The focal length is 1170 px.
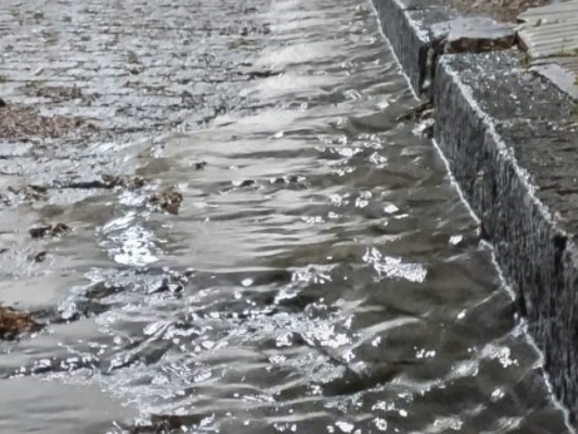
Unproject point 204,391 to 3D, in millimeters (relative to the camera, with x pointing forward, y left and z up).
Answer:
(2288, 164, -341)

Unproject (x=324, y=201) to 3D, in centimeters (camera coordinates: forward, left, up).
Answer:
(350, -10, 5)

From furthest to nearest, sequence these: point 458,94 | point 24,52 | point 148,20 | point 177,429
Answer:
point 148,20 > point 24,52 > point 458,94 > point 177,429

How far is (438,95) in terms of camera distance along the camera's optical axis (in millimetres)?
4136

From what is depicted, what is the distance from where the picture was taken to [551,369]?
2.27 meters

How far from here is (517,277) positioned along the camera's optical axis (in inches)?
104

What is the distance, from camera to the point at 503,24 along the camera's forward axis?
15.4ft

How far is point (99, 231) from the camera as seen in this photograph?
10.8 ft

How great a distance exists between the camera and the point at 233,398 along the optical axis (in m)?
2.26

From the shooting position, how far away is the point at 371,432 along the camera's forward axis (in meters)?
2.13

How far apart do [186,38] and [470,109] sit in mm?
3854

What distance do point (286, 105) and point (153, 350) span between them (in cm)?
250

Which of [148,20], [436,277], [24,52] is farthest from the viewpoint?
[148,20]

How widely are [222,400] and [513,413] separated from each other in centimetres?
54

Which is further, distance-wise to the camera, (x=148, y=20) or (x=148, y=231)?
(x=148, y=20)

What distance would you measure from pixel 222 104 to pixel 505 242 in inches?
93.2

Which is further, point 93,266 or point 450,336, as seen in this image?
point 93,266

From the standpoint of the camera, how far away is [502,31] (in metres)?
4.50

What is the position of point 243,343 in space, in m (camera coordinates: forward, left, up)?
(2.51, 0.10, -0.27)

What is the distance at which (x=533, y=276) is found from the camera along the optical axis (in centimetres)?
244

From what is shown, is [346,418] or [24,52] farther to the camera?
[24,52]

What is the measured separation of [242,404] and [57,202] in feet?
5.07

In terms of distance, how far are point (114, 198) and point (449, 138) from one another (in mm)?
1078
